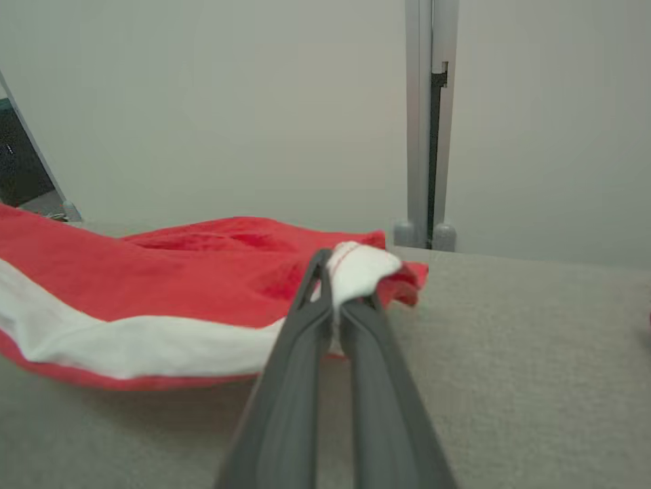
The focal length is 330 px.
depth reading for the metal post seen at x=430, y=123 = 52.0 centimeters
the point at x=347, y=72 vs the point at x=494, y=339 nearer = The point at x=494, y=339
nearer the camera, the point at x=565, y=339 or the point at x=585, y=98 = The point at x=565, y=339
farther of the point at x=436, y=290 and the point at x=443, y=391 = The point at x=436, y=290
camera range to the point at x=43, y=49 = 72.1 centimeters
